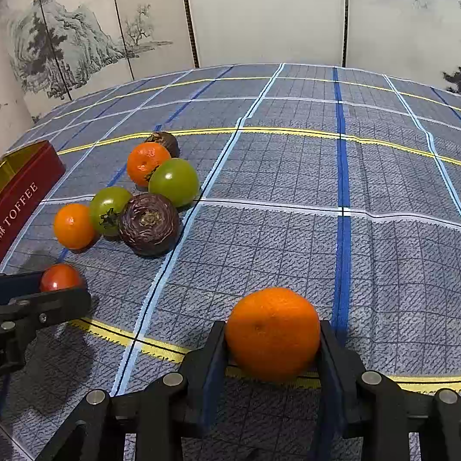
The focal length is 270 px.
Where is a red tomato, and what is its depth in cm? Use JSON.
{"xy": [60, 276], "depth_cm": 12.5}
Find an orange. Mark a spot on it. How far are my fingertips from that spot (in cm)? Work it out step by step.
Where the fingertips would meet: at (272, 332), depth ≈ 12.9 cm
Orange: at (273, 326), depth ≈ 9.5 cm
Forward = object depth − fingertip depth = 9.5 − 12.9 = -3.4 cm
Right of the fingertips ≈ 0.0 cm
Down from the fingertips ≈ -1.2 cm
Total distance = √(forward² + right² + down²) = √((-3.4)² + 0.0² + (-1.2)²) = 3.6 cm
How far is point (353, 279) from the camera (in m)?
0.141
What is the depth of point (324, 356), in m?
0.092
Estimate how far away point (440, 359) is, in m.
0.110
